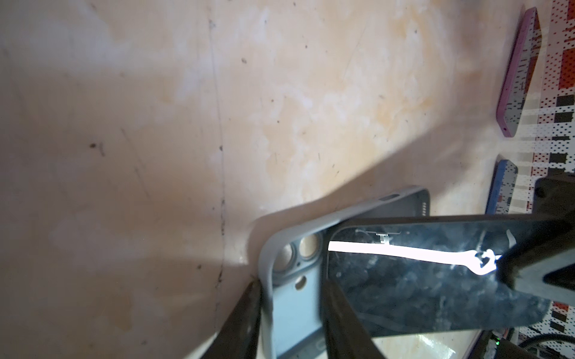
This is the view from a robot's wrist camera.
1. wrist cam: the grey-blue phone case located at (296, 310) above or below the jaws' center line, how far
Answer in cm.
About 2.2 centimetres down.
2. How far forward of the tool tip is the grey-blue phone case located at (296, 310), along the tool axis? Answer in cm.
The grey-blue phone case located at (296, 310): 0.6 centimetres.
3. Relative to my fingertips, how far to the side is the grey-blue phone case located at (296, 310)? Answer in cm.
Best guess: 0.3 centimetres right.
